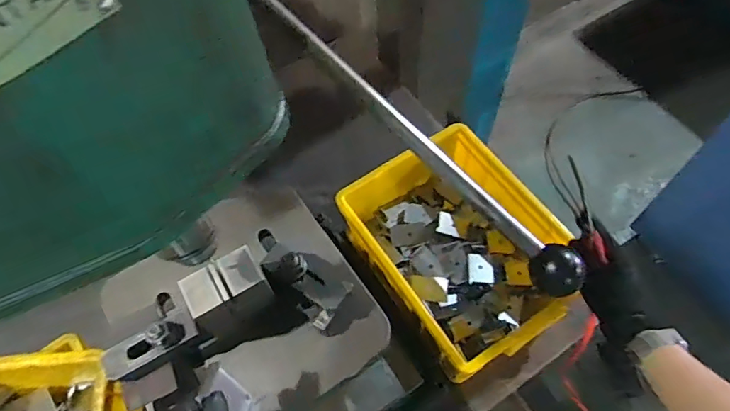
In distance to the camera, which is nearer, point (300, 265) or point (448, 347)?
point (300, 265)

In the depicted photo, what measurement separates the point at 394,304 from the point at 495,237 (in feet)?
0.672

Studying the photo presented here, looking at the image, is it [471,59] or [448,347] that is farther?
[471,59]

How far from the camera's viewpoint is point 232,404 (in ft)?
1.411

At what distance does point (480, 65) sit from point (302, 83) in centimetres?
53.4

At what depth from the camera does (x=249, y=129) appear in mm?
209

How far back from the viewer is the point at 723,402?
46.5 cm

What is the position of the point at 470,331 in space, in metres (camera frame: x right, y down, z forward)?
(0.151, 0.180, 0.704)

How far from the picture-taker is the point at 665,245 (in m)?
1.513

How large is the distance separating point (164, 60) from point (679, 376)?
0.558m

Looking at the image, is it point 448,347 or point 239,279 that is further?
point 448,347

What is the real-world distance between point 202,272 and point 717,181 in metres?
1.319

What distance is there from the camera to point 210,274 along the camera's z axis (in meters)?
0.451

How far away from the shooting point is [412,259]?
0.803 m

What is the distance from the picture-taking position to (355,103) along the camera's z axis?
100.7 cm

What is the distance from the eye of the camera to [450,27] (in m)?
1.292

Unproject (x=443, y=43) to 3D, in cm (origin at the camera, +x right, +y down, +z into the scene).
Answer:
(21.4, -44.3, 134.4)

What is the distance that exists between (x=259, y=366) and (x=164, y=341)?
0.101 meters

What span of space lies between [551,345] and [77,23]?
30.38 inches

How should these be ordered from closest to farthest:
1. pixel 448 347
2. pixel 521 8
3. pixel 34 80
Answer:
pixel 34 80 < pixel 448 347 < pixel 521 8

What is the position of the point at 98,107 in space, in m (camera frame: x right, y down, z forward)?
(-0.081, -0.030, 0.149)

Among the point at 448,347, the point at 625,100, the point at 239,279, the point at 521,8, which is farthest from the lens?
the point at 625,100

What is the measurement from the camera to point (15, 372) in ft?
1.821
